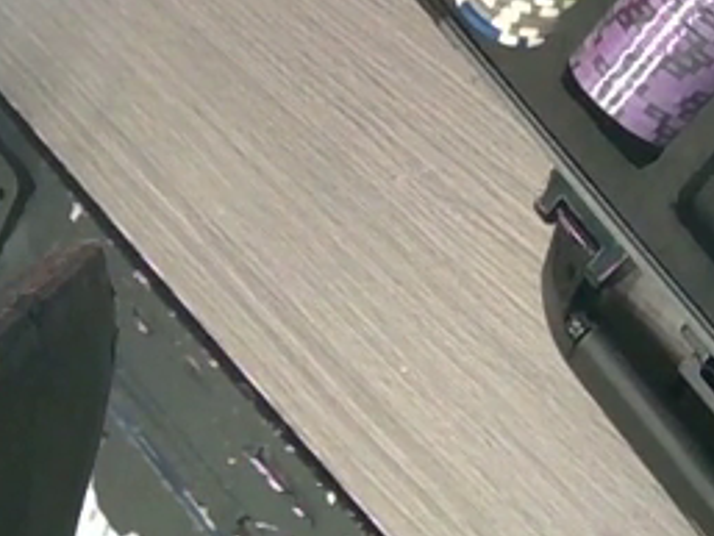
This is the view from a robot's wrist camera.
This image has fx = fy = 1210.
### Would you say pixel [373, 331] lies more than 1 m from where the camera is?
Nope.

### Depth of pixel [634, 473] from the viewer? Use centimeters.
Depth: 40.4 cm.

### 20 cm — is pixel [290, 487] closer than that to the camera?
Nope.

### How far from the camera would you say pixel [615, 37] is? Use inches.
12.7 in from the camera.

